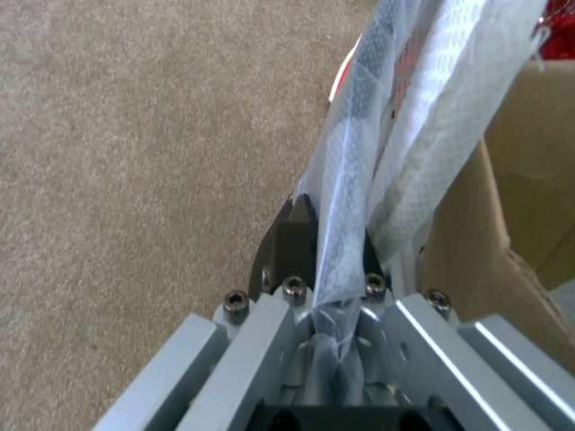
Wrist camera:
Of pixel (287, 233) and pixel (38, 296), the one in front from the camera's view is pixel (287, 233).
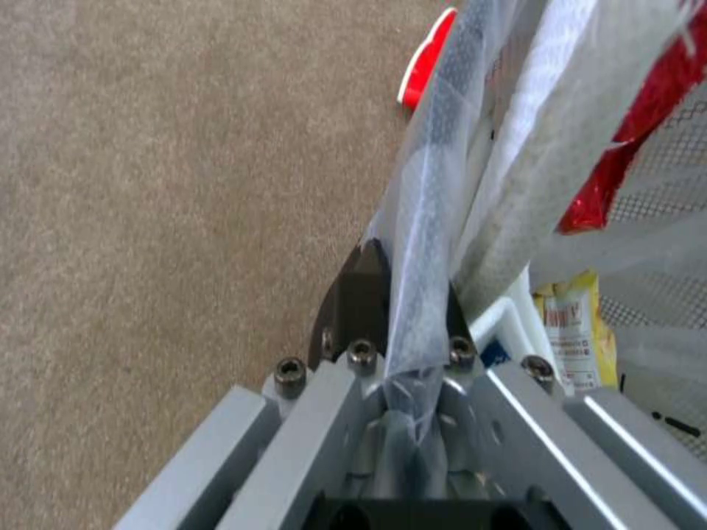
Of pixel (246, 32) and pixel (135, 228), the one in front from the camera's view is pixel (135, 228).
